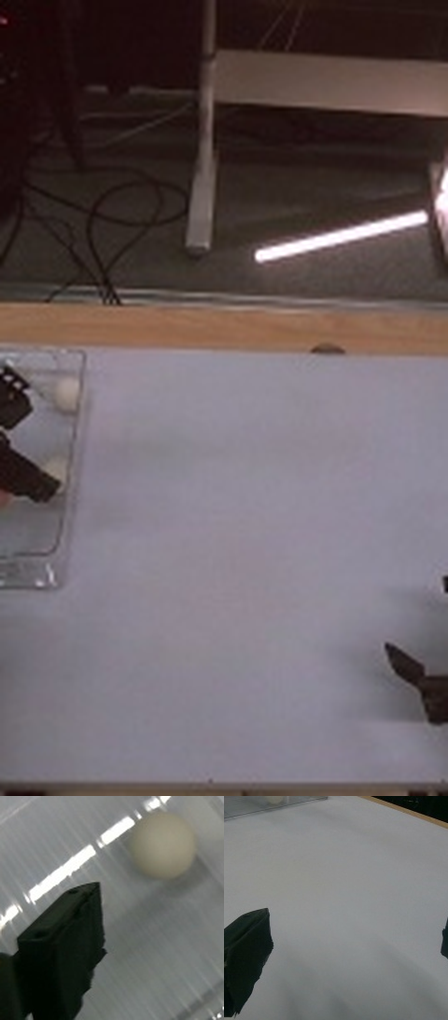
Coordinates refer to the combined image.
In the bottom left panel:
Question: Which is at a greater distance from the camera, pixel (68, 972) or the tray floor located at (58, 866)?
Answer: The tray floor located at (58, 866)

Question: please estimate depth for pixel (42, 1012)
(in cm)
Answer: 8 cm

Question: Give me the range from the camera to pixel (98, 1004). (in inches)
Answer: 8 in

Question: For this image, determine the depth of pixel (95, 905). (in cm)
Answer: 10 cm

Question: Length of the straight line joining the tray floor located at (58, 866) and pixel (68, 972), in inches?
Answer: 6 in

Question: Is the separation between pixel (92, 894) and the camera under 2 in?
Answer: Nope

